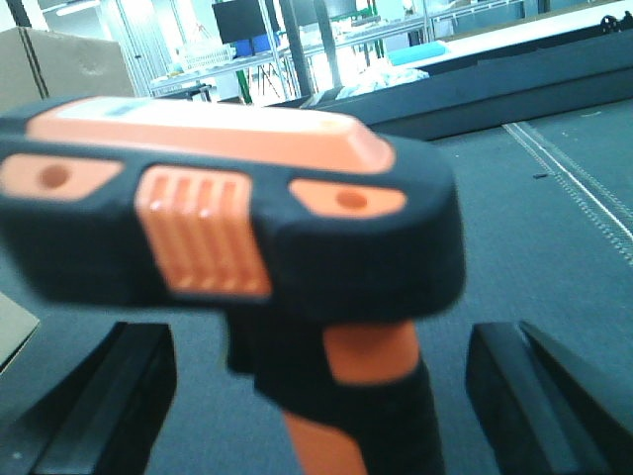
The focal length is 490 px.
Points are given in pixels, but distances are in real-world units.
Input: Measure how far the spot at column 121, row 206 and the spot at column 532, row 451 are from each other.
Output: 3.4 inches
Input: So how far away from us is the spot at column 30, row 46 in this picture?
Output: Looks like 31.0 inches.
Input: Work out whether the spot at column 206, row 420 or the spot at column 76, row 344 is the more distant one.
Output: The spot at column 76, row 344 is the more distant one.
